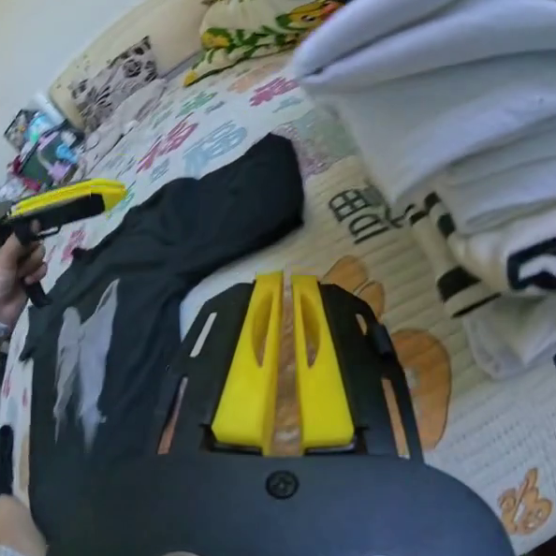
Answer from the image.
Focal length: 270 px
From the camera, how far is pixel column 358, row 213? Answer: Looks like 266 mm.
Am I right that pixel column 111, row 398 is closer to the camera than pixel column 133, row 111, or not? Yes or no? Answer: yes
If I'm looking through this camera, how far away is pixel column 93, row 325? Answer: Roughly 396 mm.
